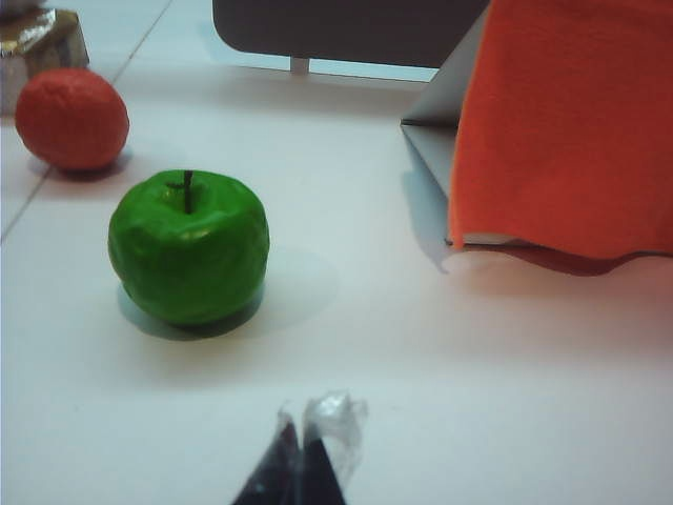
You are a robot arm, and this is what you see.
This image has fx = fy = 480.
How much further from the camera does the spot at pixel 47,106 appear to be than the spot at pixel 208,305? A rough figure will do. -> 9 cm
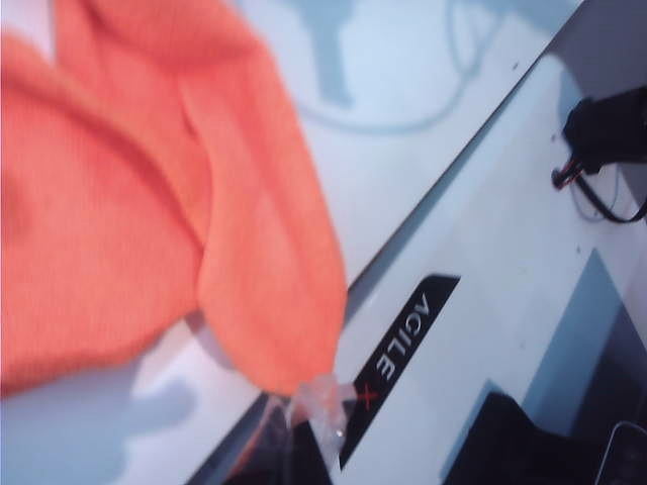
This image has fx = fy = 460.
How much further from the camera does the spot at pixel 388,188 appear to be than the spot at pixel 177,264? A rough figure will do. -> 11 cm
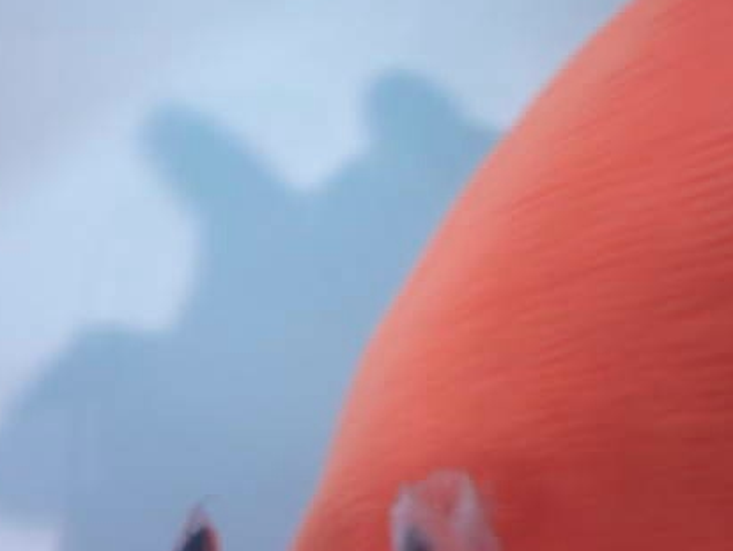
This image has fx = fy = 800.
How much further from the camera does the spot at pixel 517,82 appear to be than the spot at pixel 303,256? A rough figure will do. -> 15 cm
